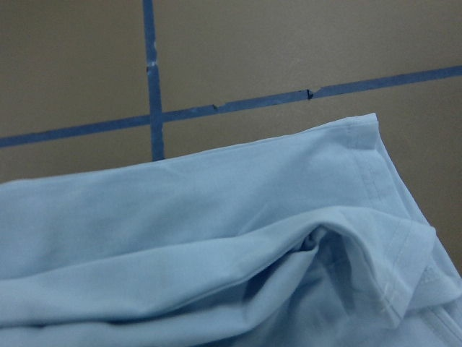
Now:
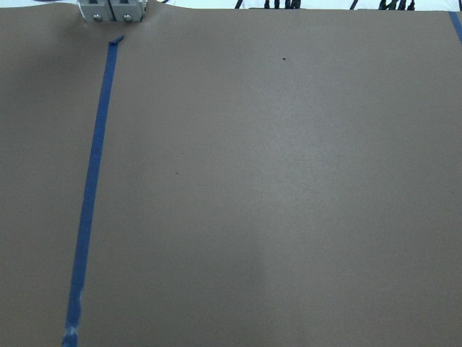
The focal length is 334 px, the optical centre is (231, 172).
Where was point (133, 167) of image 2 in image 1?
out of view
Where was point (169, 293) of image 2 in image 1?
[226, 34]
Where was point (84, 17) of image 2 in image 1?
out of view
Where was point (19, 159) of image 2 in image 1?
out of view
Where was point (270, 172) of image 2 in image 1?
out of view
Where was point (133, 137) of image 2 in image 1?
out of view
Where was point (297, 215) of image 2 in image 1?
out of view
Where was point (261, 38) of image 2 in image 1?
out of view
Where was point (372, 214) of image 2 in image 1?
out of view
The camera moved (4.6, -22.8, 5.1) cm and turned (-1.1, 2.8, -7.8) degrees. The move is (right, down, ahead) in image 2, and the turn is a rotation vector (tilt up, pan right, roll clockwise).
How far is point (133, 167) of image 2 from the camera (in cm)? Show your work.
Same point in image 1: out of view, so can't triangulate
Depth ≈ 30.3 cm
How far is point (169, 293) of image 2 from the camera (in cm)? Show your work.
Same point in image 1: (226, 34)
Lens distortion: small
With the camera's turn undone = (226, 34) rotated by (1.1, -2.8, 7.8) degrees = (229, 26)
Parallax in y = 26 − 293 = -267 px
Pixels from centre = 26 − 172 = -146 px
Depth = (focal length × move down − pixels from centre × move ahead) / parallax = (334 × (-22.8) − (-146) × 5.1) / (-267) = (-7615.2 − (-744.6)) / (-267) = -6870.6 / (-267) = 25.7 cm
